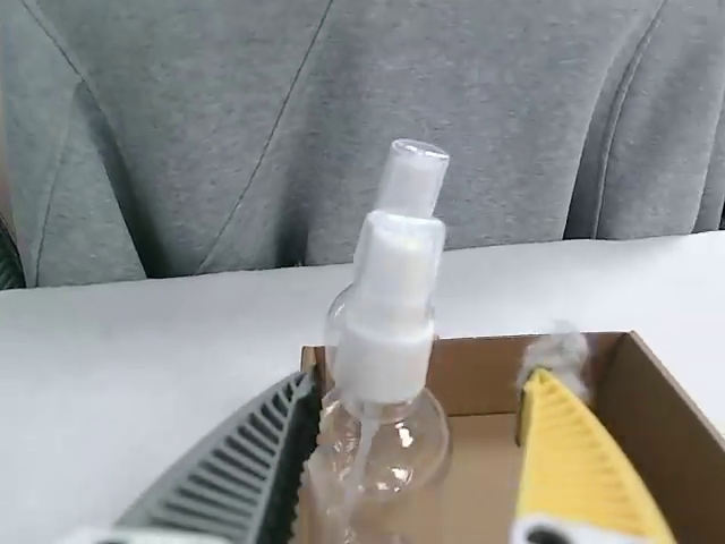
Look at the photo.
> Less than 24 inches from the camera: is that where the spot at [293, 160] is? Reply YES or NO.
YES
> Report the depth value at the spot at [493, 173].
Approximately 14.4 inches
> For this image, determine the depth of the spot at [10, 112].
Approximately 12.2 inches
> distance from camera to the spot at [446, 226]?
Approximately 15.4 inches
